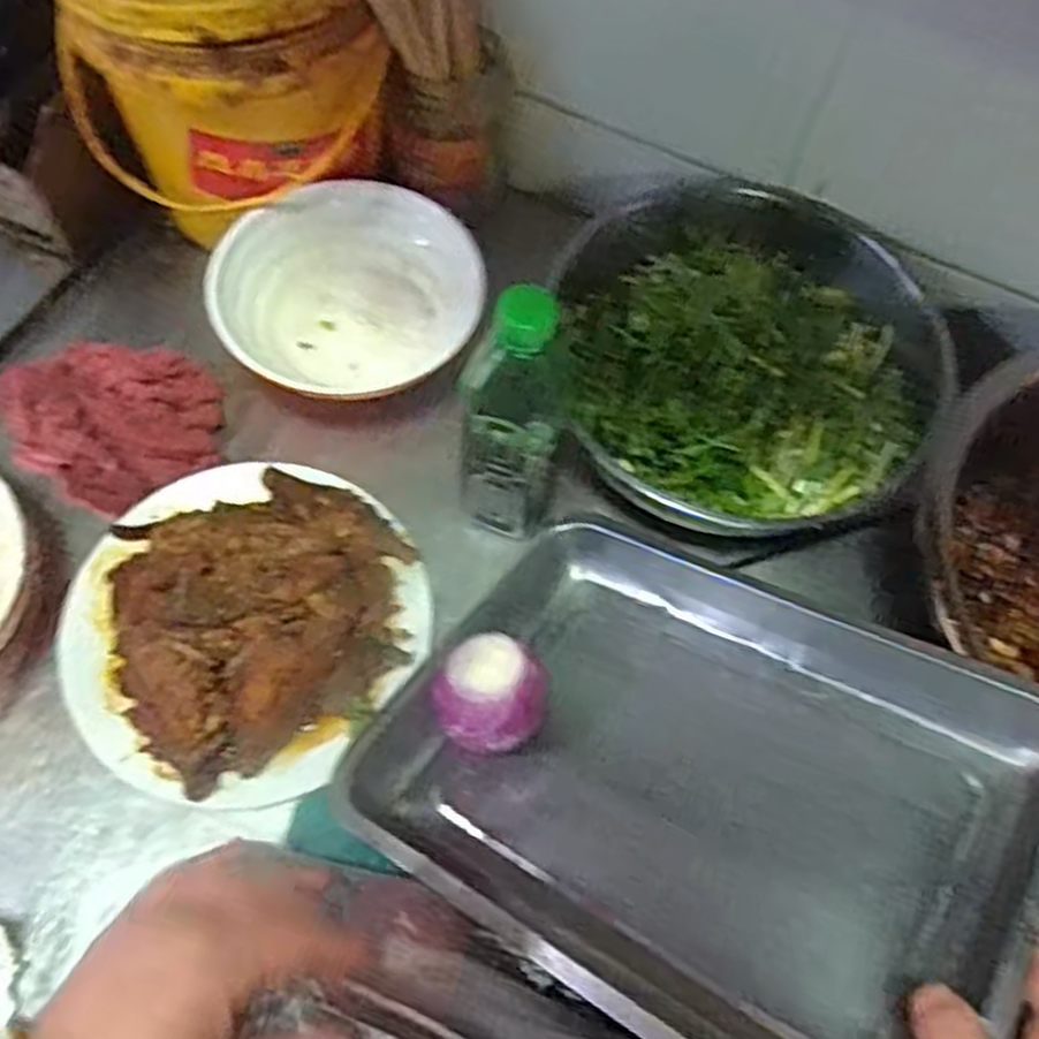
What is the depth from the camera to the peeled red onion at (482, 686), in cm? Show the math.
Edge pixels: (489, 632), (489, 753)
True span across the line of sight ~ 7.0 cm
Apparent span = 753 - 632 = 121 px
Focal length ~ 920 px
Distance = focal length * true span / apparent span = 920 * 7.0 / 121 = 53.2 cm
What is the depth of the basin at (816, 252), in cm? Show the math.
Edge pixels: (549, 287), (923, 290)
True span across the line of sight ~ 26.5 cm
Apparent span = sqrt((923 - 549)**2 + (290 - 287)**2) = 374 px
Distance = focal length * true span / apparent span = 920 * 26.5 / 374 = 65.2 cm
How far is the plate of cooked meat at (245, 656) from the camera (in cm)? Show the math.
Edge pixels: (57, 635), (432, 635)
True span across the line of sight ~ 23.2 cm
Apparent span = 432 - 57 = 375 px
Distance = focal length * true span / apparent span = 920 * 23.2 / 375 = 56.9 cm
